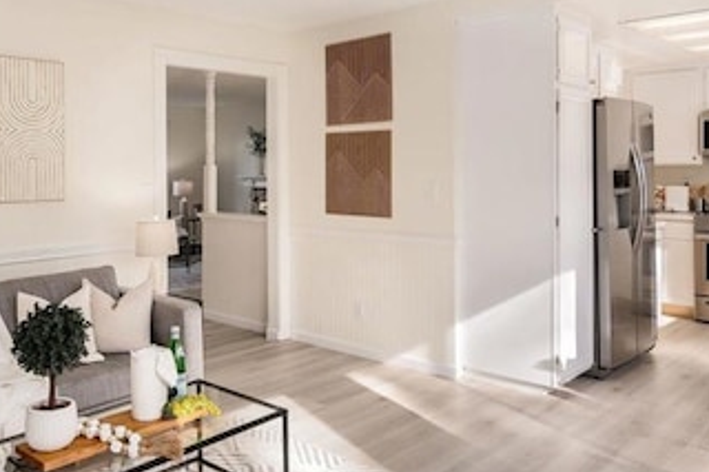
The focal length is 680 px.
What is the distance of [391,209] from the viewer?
5026 mm

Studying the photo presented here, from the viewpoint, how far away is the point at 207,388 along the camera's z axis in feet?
10.1

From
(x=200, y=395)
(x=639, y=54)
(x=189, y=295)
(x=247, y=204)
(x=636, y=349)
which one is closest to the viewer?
(x=200, y=395)

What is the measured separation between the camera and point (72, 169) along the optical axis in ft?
13.7

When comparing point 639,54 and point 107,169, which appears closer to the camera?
point 107,169

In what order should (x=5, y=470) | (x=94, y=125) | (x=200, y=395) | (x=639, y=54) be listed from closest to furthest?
1. (x=5, y=470)
2. (x=200, y=395)
3. (x=94, y=125)
4. (x=639, y=54)

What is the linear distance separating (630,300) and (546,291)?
0.86 meters

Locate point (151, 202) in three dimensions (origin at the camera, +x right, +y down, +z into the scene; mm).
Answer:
(-1400, -237, 4620)

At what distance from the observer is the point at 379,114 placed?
5.02m

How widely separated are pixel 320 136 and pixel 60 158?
6.79ft

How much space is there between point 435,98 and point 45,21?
2581 millimetres

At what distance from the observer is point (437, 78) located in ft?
15.4

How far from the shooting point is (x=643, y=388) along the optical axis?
4.56 meters

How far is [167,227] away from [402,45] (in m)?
2.10

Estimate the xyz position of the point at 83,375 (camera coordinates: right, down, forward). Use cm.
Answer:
(-131, 66, 327)

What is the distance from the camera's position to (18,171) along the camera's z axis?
3.90 meters

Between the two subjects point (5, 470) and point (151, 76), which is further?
point (151, 76)

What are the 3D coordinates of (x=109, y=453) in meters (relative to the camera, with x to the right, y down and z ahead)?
(-0.86, 0.75, 2.40)

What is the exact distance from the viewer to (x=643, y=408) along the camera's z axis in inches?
165

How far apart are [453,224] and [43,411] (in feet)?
9.94

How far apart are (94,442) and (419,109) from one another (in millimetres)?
3204

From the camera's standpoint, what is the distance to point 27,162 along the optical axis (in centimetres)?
393

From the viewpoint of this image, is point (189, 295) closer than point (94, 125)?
No
